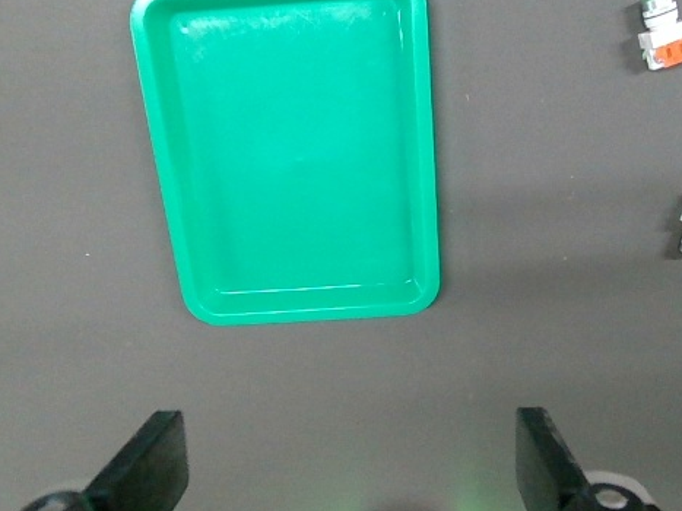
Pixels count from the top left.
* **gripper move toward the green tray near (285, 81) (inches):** left by 3; up by 7; forward by 15
